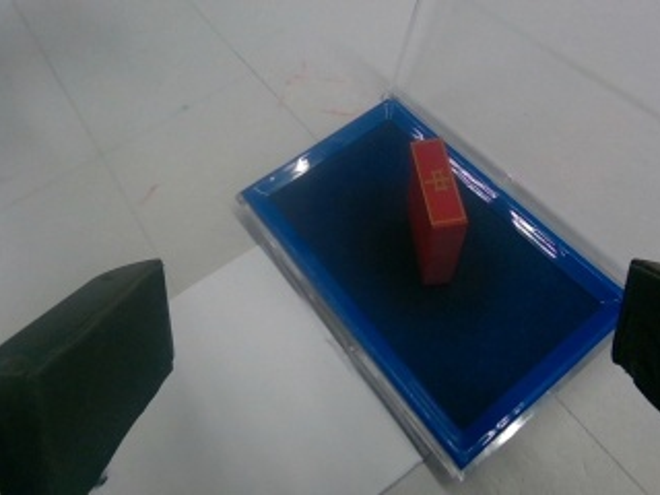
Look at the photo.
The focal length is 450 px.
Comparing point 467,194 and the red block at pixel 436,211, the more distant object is point 467,194.
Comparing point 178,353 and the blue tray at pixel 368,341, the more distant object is point 178,353.
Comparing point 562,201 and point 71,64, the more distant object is point 71,64.
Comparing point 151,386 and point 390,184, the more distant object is point 390,184.
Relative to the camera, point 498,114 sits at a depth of 21.3cm.
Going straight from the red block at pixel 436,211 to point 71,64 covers 25.3cm.
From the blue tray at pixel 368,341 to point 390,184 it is 6.6cm.
